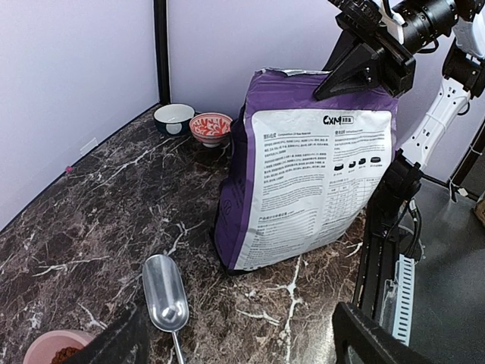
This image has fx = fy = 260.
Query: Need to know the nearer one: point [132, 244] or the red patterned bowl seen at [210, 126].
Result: point [132, 244]
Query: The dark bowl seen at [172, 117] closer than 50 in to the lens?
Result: yes
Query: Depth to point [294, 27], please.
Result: approximately 586 mm
